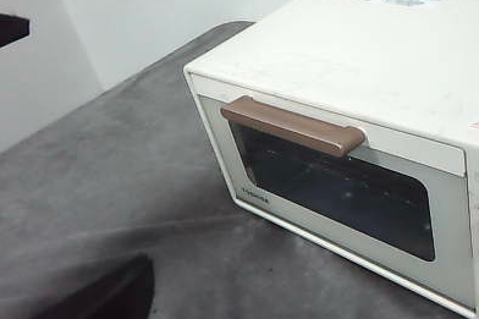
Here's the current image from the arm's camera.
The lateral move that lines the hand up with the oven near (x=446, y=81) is 4 inches right.
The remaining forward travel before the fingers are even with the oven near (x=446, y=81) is 11 inches.
